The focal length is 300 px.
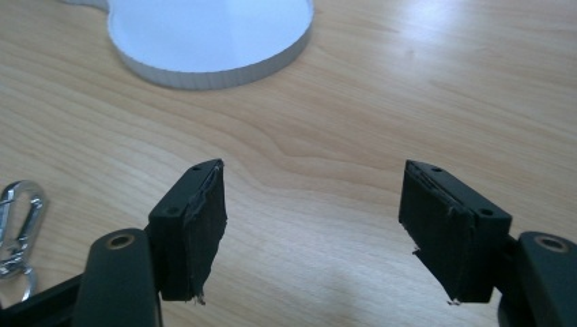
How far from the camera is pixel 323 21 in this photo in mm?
265

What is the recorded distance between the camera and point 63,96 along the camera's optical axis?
0.209m

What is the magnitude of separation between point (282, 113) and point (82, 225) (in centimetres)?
13.4

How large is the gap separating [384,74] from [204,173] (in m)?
0.185

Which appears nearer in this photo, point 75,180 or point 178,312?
point 178,312

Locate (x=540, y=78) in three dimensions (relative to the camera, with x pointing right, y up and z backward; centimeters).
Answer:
(19.6, 6.6, -22.8)

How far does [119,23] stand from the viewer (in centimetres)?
23.6

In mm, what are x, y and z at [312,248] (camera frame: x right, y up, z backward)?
(13, -44, -152)

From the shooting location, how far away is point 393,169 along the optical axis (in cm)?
18.0

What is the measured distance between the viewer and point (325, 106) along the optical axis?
20.7 centimetres

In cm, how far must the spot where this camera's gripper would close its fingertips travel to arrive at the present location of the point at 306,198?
5.7

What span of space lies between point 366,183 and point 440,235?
0.097 meters

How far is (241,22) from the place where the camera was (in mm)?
240

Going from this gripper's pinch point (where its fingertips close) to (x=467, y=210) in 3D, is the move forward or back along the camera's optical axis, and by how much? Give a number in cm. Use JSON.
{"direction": "back", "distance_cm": 4.4}

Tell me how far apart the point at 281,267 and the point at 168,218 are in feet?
0.304

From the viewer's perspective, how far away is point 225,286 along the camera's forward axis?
0.141m

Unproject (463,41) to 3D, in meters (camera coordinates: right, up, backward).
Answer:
(0.150, 0.104, -0.252)

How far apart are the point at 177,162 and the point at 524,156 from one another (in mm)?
218

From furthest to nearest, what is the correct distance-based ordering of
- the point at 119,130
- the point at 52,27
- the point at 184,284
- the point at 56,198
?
the point at 52,27, the point at 119,130, the point at 56,198, the point at 184,284

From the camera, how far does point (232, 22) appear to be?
0.240m

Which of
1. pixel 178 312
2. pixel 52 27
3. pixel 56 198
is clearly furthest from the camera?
pixel 52 27

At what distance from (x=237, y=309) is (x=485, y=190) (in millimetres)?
154

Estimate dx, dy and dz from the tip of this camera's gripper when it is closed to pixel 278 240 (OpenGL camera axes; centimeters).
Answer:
(-1.4, -3.4, -4.2)

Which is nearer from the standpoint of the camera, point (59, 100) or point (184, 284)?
point (184, 284)

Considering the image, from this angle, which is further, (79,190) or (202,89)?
(202,89)

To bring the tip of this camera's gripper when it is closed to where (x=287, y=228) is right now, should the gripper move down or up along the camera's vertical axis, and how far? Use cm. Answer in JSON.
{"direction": "down", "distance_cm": 2.8}

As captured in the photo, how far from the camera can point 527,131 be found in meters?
0.198
